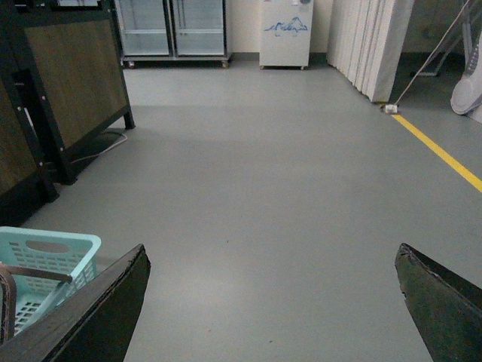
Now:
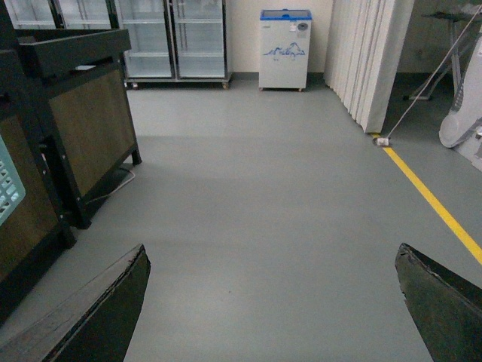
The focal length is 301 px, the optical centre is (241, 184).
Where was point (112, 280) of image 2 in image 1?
on the gripper
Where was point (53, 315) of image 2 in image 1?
on the gripper
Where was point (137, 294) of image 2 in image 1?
on the gripper
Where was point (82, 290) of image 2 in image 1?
on the gripper
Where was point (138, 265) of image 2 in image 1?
on the gripper
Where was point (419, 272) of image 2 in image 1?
on the gripper
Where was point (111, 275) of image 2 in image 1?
on the gripper
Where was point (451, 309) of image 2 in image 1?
on the gripper
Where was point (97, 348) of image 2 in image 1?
on the gripper
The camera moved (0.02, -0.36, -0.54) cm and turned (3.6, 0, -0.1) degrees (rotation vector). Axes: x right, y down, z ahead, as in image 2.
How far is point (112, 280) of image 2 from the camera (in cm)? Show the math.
Same point in image 1: it moves with the camera, so can't triangulate
Depth by eye: about 7.9 cm
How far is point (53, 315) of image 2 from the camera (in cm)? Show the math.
Same point in image 1: it moves with the camera, so can't triangulate
Depth by eye: about 6.7 cm
